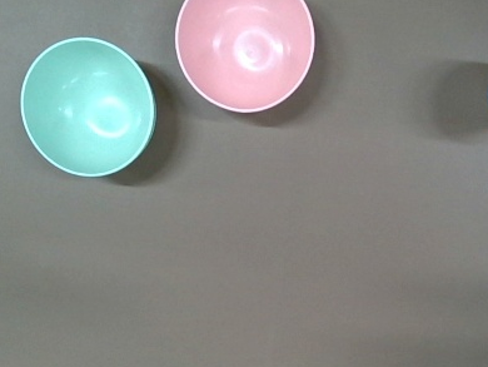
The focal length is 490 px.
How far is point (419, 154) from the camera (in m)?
0.531
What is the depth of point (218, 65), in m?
0.505
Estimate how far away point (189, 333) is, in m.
0.574
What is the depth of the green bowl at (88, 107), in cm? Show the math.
Actual size ~ 13.5 cm
Edges: (40, 153), (133, 60)
Size in pixels = sqrt((133 - 40)**2 + (153 - 60)**2) = 132 px
Depth = focal length * actual size / size in pixels = 490 * 13.5 / 132 = 50.1 cm
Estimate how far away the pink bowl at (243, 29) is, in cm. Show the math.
Actual size ~ 13.5 cm
Edges: (175, 39), (313, 39)
Size in pixels = 313 - 175 = 138 px
Depth = focal length * actual size / size in pixels = 490 * 13.5 / 138 = 47.9 cm
